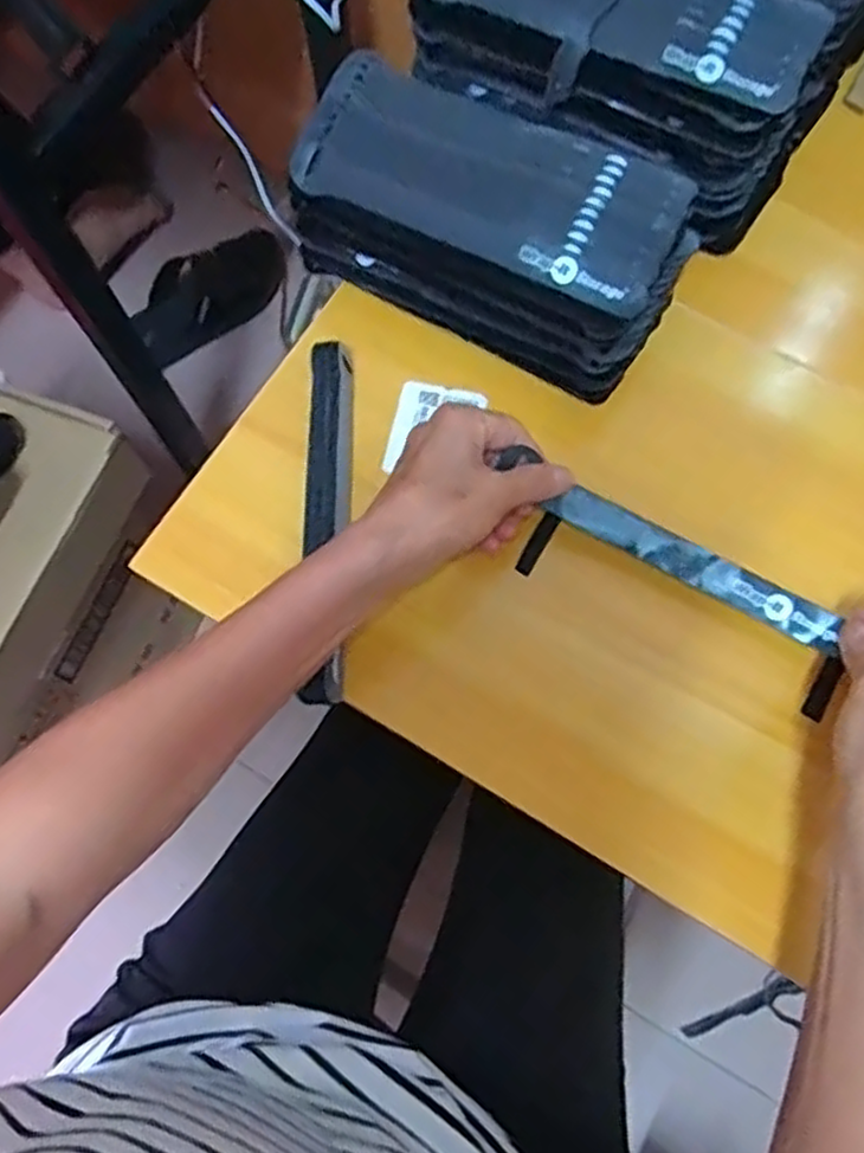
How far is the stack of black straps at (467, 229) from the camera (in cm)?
45.8
